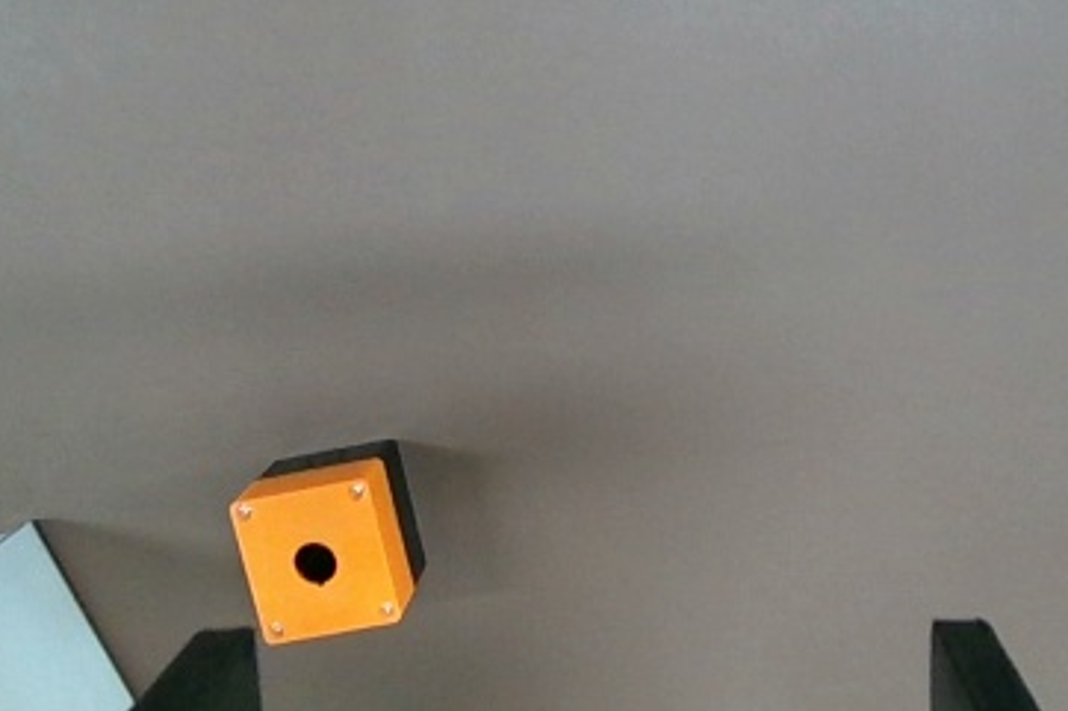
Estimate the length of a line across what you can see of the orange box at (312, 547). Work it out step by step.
True span ≈ 8.6 cm
Opposite edges: (244, 563), (414, 524)
Apparent span = sqrt((414 - 244)^2 + (563 - 524)^2) = 174 px
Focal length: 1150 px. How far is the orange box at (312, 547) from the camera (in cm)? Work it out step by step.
Depth = focal length * true span / apparent span = 1150 * 8.6 / 174 = 56.8 cm
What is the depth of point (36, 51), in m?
0.598
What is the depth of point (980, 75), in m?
0.597
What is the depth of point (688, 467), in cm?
63.1
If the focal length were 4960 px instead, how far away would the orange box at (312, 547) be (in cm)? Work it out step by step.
Depth = focal length * true span / apparent span = 4960 * 8.6 / 174 = 245.1 cm
